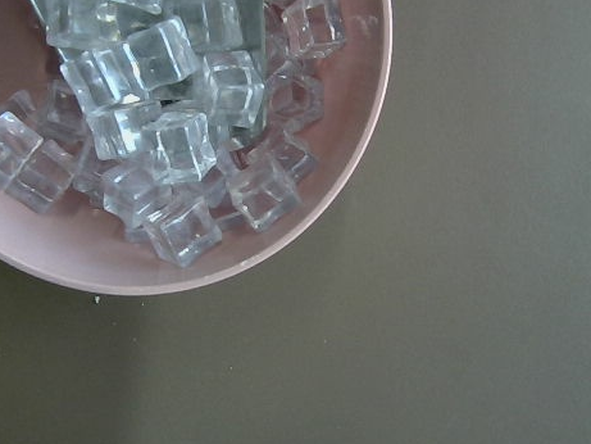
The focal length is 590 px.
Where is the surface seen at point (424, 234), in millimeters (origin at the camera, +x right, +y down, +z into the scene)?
(72, 7, 334)

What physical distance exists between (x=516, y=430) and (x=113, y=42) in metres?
0.300

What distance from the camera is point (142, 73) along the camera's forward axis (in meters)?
0.226

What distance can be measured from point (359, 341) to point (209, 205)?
136 mm

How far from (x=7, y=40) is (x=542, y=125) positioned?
0.928 ft

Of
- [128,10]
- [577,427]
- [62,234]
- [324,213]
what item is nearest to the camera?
[128,10]

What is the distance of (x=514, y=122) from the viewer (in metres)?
0.328

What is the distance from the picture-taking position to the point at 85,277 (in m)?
0.233

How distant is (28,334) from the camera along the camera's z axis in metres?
0.327

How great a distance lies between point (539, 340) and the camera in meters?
0.346

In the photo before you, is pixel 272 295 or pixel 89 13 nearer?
pixel 89 13

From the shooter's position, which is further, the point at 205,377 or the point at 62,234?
the point at 205,377

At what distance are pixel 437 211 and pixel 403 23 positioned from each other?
10.4 cm

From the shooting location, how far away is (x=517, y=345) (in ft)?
1.133

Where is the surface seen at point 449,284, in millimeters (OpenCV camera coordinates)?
(86, 34, 338)

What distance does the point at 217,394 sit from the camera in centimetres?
33.8

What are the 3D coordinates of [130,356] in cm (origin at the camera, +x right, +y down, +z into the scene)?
(-9.3, 7.5, 33.2)

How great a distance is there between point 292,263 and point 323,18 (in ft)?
0.440

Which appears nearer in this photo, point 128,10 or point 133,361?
point 128,10

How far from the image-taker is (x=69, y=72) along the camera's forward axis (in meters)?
0.231

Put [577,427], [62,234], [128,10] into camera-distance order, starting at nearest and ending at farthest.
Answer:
[128,10] → [62,234] → [577,427]

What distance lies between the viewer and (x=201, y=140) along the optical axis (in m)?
0.236

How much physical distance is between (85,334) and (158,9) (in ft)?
0.626
